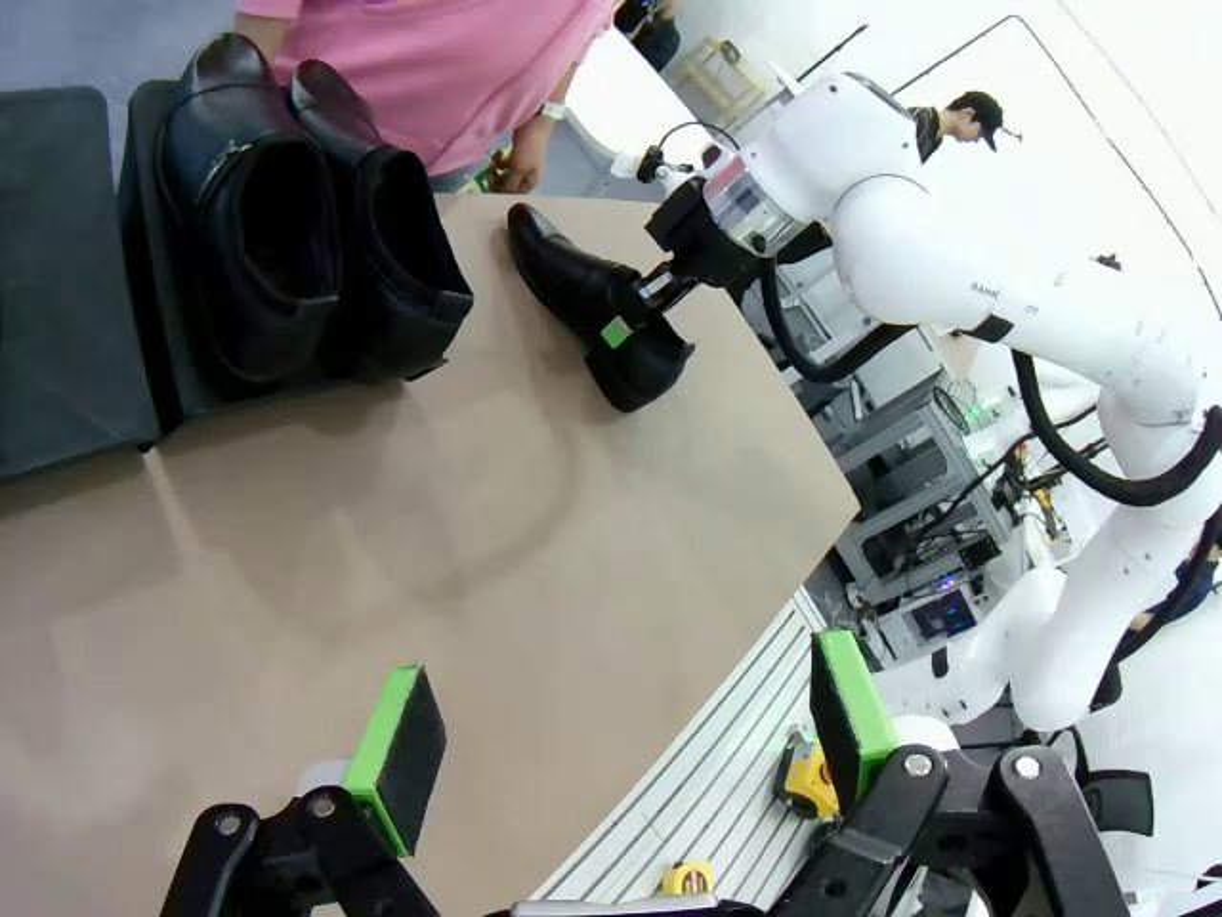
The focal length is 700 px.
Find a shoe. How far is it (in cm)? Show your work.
Pixel: (587, 291)
Edges: (561, 320), (630, 268)
Span in pixels = sqrt((630 - 561)^2 + (320 - 268)^2) = 86 px
True span: about 9.4 cm
Depth = focal length * true span / span in pixels = 700 * 9.4 / 86 = 76.5 cm
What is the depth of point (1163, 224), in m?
2.826
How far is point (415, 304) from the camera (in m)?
0.389
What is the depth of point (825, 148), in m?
0.489
